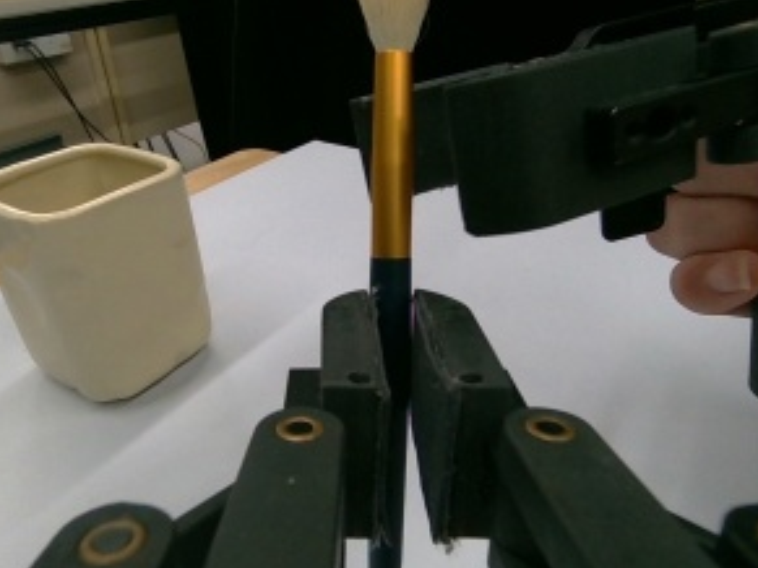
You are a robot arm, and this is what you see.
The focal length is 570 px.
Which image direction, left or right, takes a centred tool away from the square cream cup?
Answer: Right
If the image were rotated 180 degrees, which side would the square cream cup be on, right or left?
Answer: Right
